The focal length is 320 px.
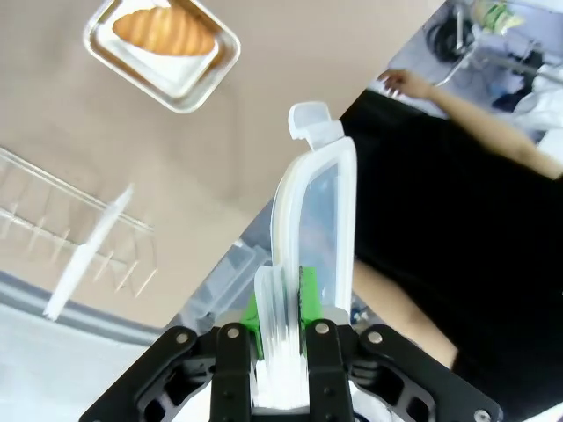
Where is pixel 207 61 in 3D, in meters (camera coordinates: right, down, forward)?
(-0.108, -0.226, 0.415)

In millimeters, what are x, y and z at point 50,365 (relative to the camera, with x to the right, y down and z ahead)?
(-1203, 766, 1221)

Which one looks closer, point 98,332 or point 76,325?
point 76,325

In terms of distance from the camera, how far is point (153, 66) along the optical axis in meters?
0.385

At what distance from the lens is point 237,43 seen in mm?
365

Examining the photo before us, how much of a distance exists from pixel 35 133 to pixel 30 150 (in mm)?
27

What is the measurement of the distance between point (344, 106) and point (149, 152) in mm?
358

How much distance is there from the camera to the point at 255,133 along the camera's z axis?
518 mm

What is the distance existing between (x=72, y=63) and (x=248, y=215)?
15.85 inches

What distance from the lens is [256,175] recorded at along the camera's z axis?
1.842 ft

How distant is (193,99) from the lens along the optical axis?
42.8cm

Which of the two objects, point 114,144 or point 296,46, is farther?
point 296,46

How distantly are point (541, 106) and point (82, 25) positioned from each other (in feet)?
8.832

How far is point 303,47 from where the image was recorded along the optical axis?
47.4cm

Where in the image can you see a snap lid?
(312, 203)

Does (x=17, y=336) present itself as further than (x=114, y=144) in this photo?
Yes

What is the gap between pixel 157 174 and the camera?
471mm

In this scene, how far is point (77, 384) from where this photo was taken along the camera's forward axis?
1280mm
